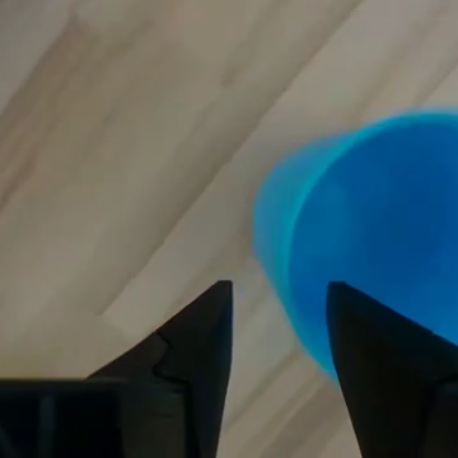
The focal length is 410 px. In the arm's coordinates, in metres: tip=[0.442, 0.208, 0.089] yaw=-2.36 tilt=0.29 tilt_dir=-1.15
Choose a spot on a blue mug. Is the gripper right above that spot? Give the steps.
Blue mug: pixel (405, 209)
Where the gripper would land: (250, 255)
Gap right in the picture ~ 0.068 m
Gap up in the picture ~ 0.023 m
Picture right, in the arm's axes = (cos(yaw), sin(yaw)) = (cos(-2.36), sin(-2.36)) = (-0.710, -0.704)
Picture up, in the arm's axes = (-sin(yaw), cos(yaw)) = (0.704, -0.710)
Move = gap right * picture right + gap up * picture up = 0.068 * (-0.710, -0.704) + 0.023 * (0.704, -0.710) = (-0.032, -0.064) m
New position = tip + move = (0.442, 0.208) + (-0.032, -0.064) = (0.410, 0.144) m
Length of the move = sqrt((-0.032)**2 + (-0.064)**2) = 0.072 m
Lined up (within 0.02 m)? 0.072 >= 0.02, so no
